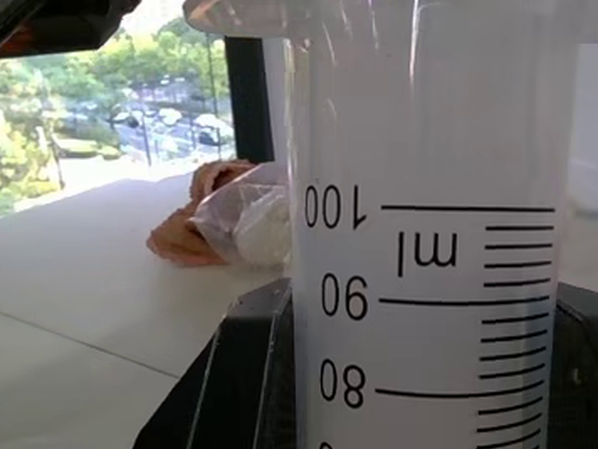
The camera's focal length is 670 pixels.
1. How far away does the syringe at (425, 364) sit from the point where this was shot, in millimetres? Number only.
73
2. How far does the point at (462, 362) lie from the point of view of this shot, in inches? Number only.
2.9
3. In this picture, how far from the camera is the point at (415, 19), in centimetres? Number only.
7.3
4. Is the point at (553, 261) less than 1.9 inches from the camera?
No.
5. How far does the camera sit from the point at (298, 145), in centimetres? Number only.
8.2
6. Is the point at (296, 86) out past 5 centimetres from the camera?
Yes.
